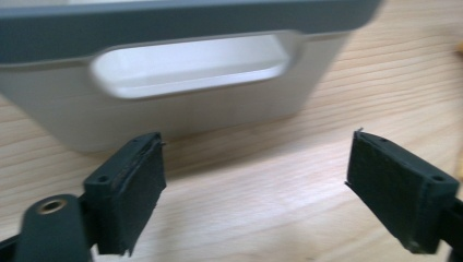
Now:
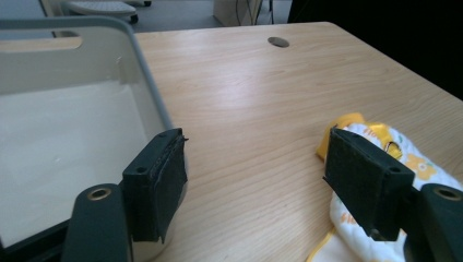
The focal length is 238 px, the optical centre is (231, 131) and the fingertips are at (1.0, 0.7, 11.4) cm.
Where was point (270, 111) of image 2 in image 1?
[390, 8]
